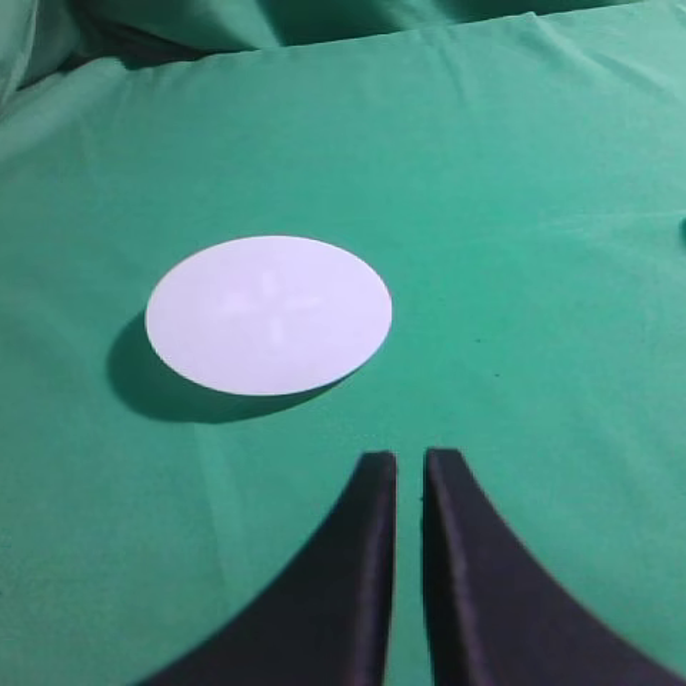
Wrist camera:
- the green table cloth at pixel [639, 378] forward distance from tips along the gripper's axis (cm): 17.1
- the green table cloth at pixel [639, 378] horizontal side vs hand: right
- distance from camera to the round white plate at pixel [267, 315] (cm): 34.4
